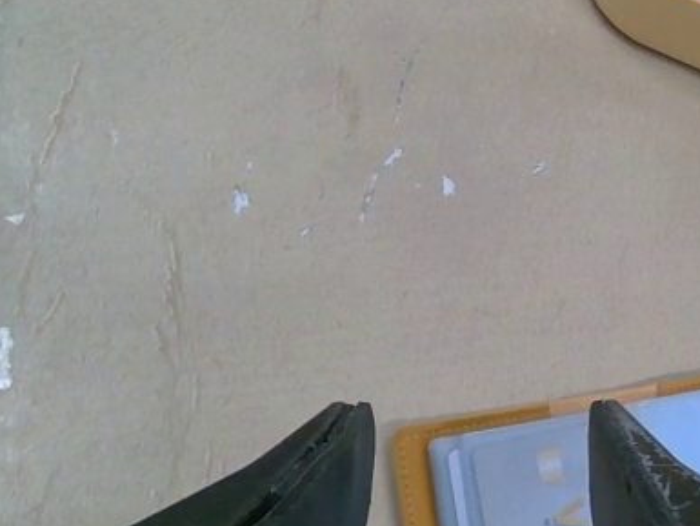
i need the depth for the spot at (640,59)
12.1 inches
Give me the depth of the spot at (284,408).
10.0 inches
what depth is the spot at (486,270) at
10.9 inches
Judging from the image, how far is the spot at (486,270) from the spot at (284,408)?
3.3 inches
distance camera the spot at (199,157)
10.6 inches
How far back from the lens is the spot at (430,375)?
10.4 inches
